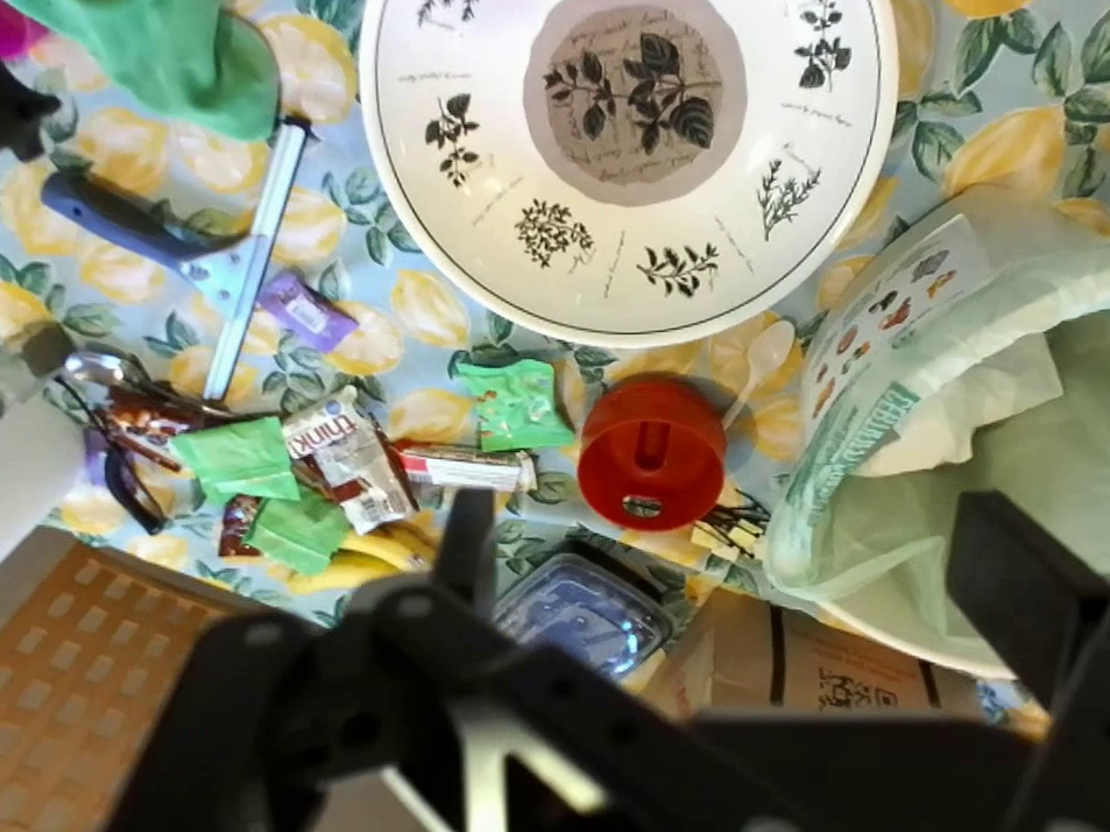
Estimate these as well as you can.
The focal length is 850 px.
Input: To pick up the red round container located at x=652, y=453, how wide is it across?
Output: I'd estimate 12.0 cm.
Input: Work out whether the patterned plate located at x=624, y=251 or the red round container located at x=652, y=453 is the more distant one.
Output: The red round container is further away.
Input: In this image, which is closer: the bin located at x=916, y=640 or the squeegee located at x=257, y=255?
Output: the bin
